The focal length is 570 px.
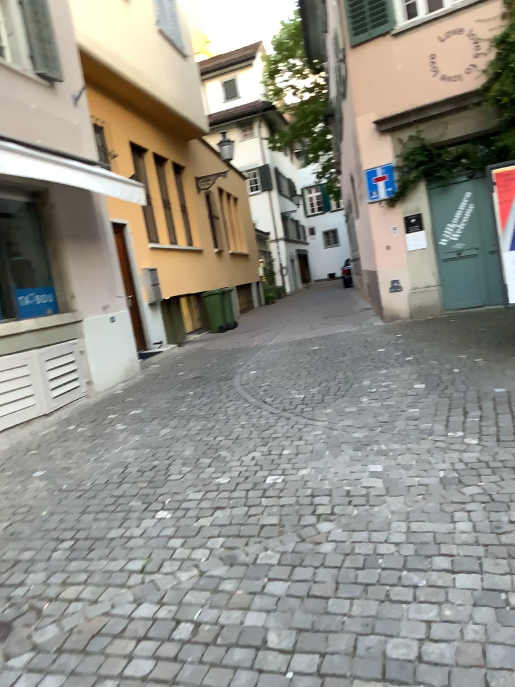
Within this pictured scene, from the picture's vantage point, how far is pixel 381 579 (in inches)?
94.3

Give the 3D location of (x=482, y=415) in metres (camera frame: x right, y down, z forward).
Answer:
(1.71, 0.60, 4.28)

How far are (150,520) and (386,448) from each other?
168 cm

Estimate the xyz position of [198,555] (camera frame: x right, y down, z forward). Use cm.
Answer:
(-28, 108, 280)

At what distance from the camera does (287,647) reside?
206 cm

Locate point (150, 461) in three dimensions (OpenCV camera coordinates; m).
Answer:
(-0.80, 0.94, 4.27)

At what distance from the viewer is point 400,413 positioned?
4660 millimetres

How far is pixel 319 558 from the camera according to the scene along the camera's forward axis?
263cm

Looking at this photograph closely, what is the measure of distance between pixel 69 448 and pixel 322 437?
214 centimetres

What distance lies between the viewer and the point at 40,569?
113 inches

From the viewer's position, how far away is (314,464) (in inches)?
150

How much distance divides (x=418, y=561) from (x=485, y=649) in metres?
0.59

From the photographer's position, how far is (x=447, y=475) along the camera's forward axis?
3.34 metres

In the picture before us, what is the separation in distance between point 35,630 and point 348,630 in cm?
131

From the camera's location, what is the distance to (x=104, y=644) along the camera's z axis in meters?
2.20

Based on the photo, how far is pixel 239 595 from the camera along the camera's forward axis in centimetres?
241
